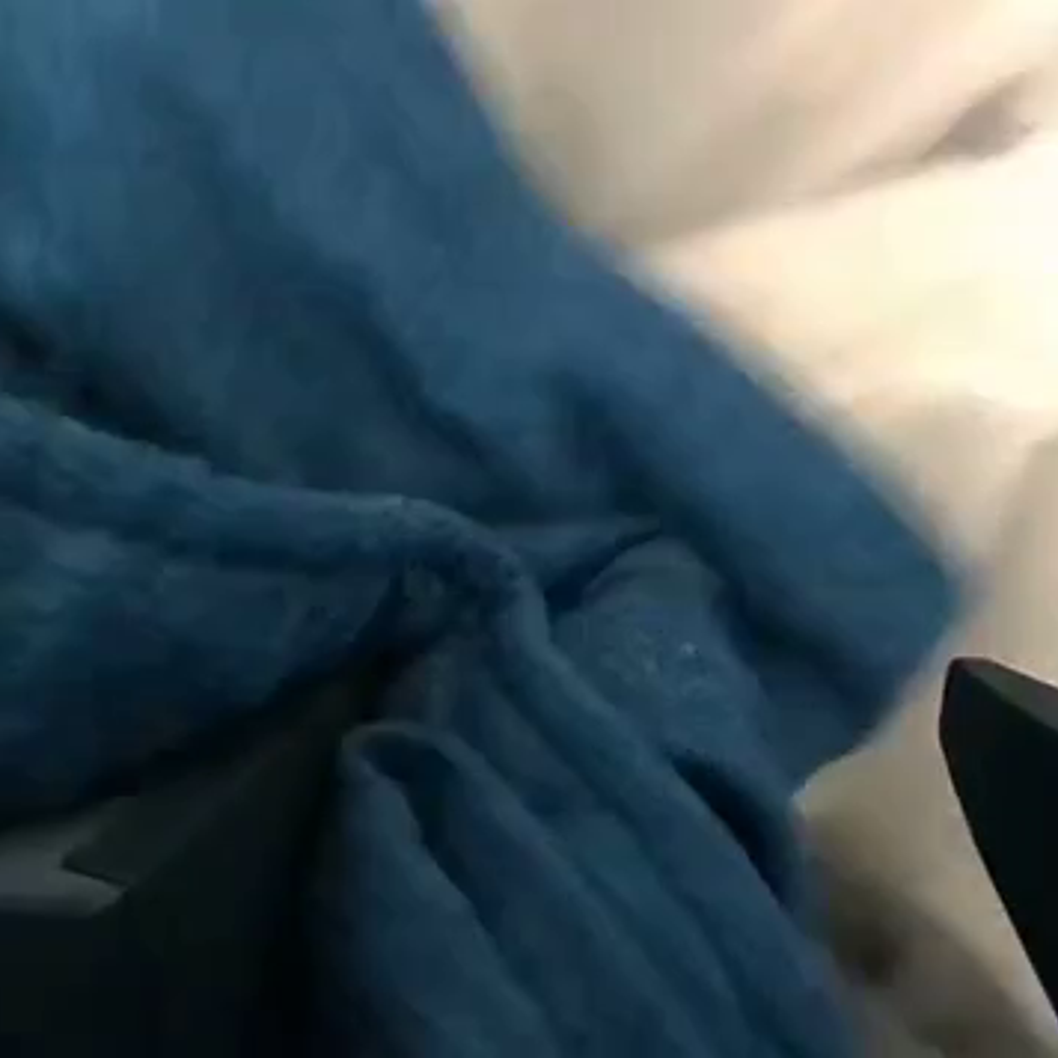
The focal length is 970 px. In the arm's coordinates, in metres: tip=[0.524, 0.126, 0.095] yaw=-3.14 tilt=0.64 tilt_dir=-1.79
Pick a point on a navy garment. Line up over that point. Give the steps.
Navy garment: pixel (156, 408)
Going straight down, the gripper lands at: (664, 692)
Gap right in the image ~ -0.054 m
Gap up in the image ~ 0.025 m
Image right, in the arm's axes = (cos(yaw), sin(yaw)) = (cos(-3.14), sin(-3.14)) = (-1.000, -0.002)
Image up, in the arm's axes = (-sin(yaw), cos(yaw)) = (0.002, -1.000)
Move = gap right * image right + gap up * image up = -0.054 * (-1.000, -0.002) + 0.025 * (0.002, -1.000) = (0.054, -0.025) m
New position = tip + move = (0.524, 0.126) + (0.054, -0.025) = (0.578, 0.101) m
Distance to move = sqrt(0.054**2 + (-0.025)**2) = 0.060 m
Lined up already (within 0.02 m)? 0.060 >= 0.02, so no
